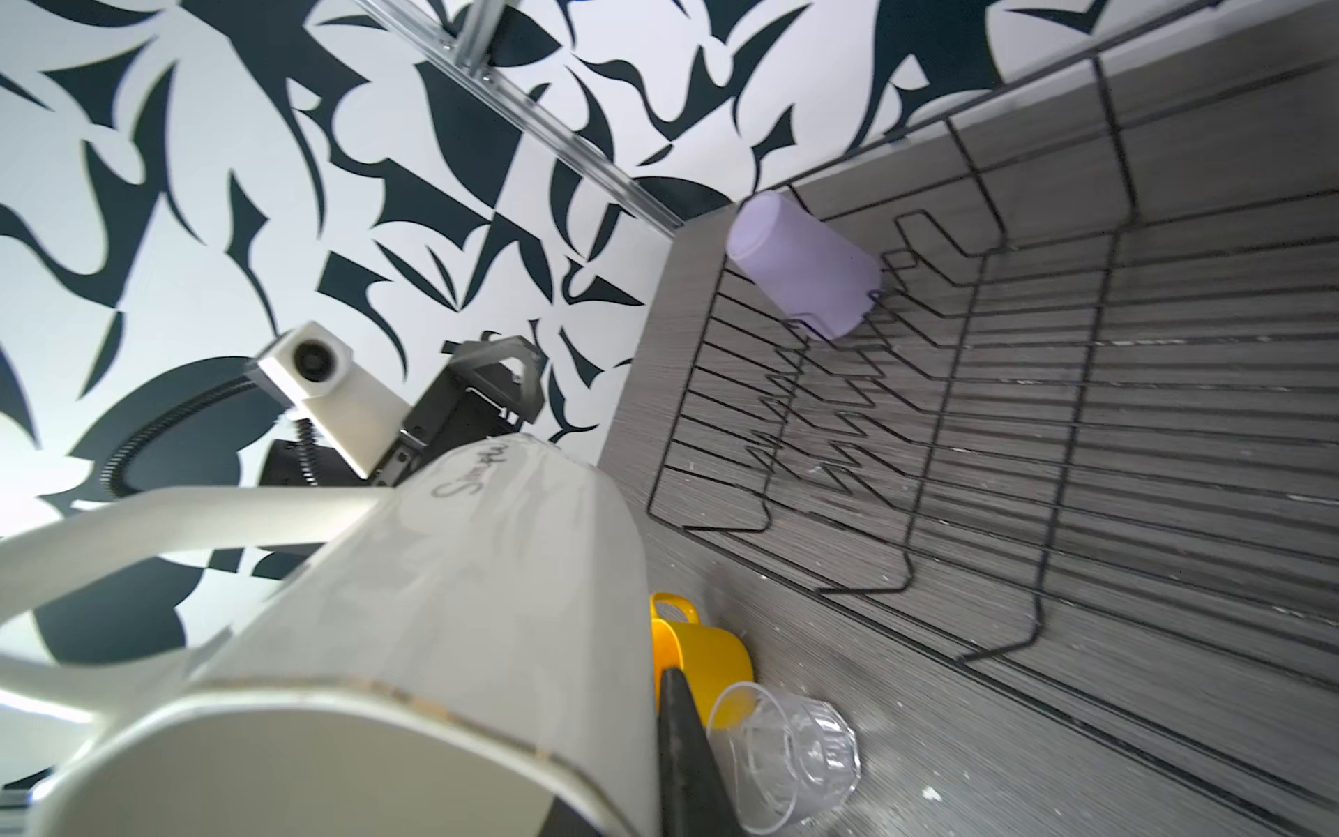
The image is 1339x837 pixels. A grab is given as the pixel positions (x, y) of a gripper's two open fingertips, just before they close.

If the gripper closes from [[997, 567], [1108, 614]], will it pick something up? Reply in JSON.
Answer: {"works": false, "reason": "slips"}

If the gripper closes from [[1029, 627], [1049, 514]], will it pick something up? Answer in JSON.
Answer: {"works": true}

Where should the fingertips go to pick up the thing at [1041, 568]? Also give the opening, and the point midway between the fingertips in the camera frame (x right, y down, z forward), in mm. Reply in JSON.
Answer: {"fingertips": [[990, 596], [1116, 524]], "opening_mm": 79, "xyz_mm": [253, 81, 291]}

